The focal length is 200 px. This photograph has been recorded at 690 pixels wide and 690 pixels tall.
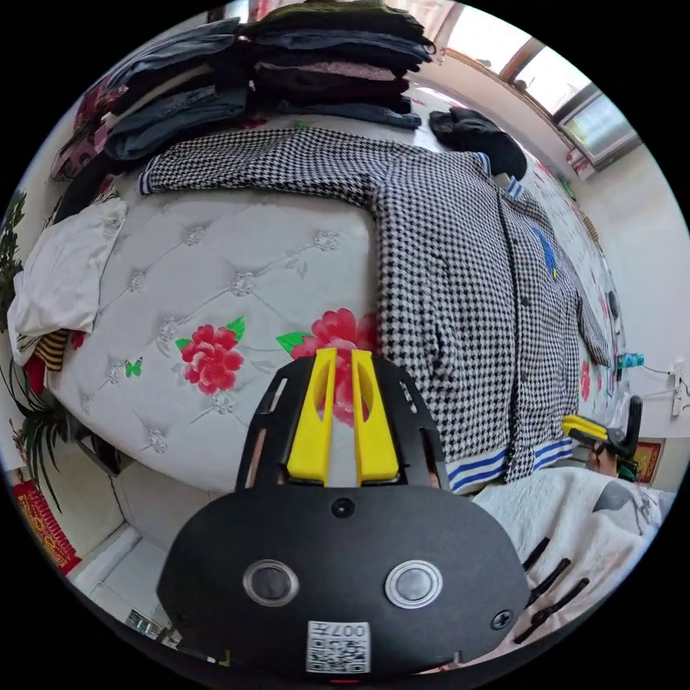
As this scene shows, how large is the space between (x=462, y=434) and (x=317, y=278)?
347 millimetres

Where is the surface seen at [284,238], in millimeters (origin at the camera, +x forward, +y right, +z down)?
(314, -114, -199)

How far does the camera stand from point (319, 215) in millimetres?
330

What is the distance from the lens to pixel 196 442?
0.812 ft

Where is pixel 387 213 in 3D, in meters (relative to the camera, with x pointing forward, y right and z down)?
(0.314, 0.068, -0.251)

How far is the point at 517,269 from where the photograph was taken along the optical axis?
14.86 inches

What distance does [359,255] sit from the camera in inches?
13.14

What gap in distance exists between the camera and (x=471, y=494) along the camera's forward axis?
32.2 cm

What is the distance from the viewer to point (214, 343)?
276 mm

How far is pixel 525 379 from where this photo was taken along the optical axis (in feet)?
1.141

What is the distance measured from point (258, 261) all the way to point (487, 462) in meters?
0.551

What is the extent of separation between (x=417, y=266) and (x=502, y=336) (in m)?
0.211

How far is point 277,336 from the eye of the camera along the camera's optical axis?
0.973 feet

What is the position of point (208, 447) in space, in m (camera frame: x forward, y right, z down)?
(0.251, -0.222, 0.150)

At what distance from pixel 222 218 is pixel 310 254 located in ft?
0.662

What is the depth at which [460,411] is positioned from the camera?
0.937 feet

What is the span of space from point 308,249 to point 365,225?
0.122 meters

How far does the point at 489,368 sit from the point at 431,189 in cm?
38.8
